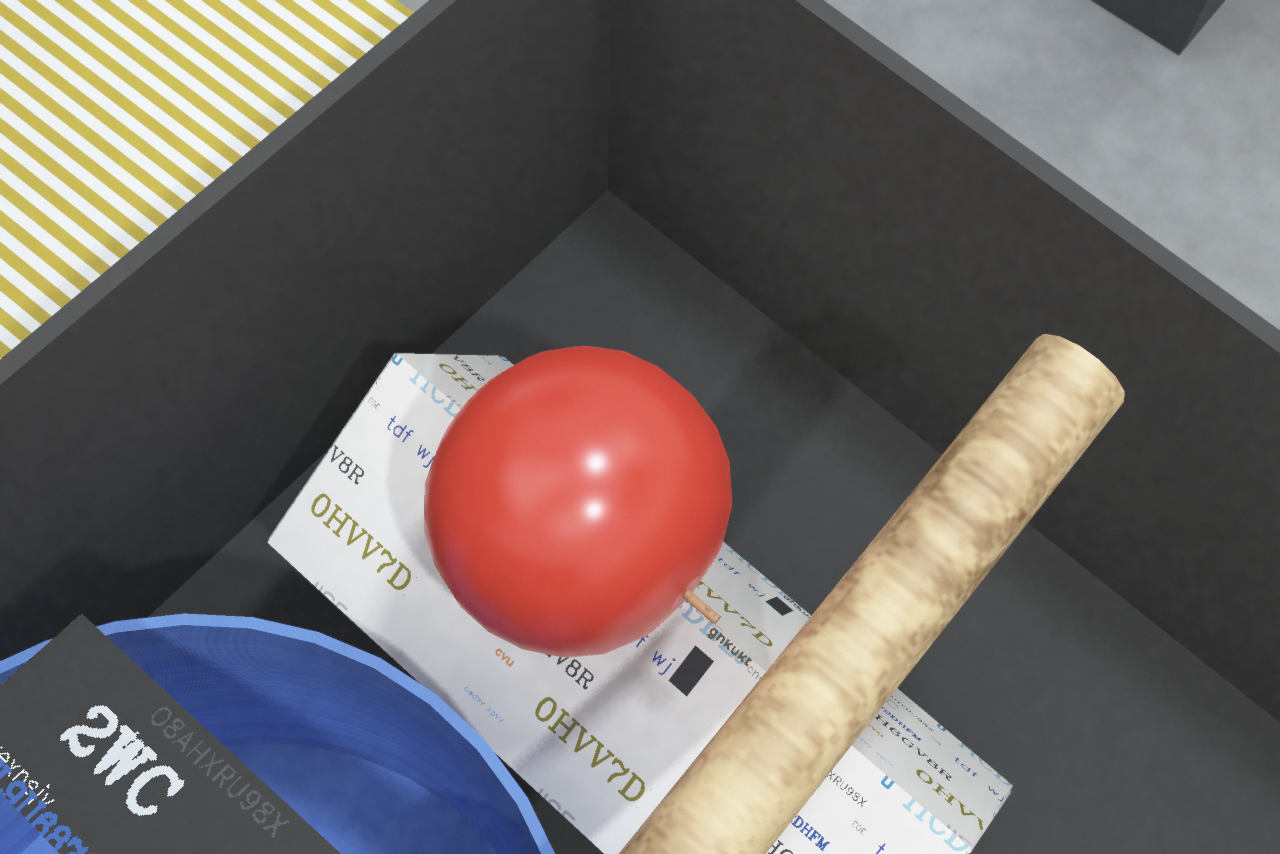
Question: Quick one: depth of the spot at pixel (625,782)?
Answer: 47.8 centimeters

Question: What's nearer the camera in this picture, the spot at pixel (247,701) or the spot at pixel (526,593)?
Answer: the spot at pixel (526,593)

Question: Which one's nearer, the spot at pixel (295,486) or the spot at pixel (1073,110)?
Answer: the spot at pixel (295,486)

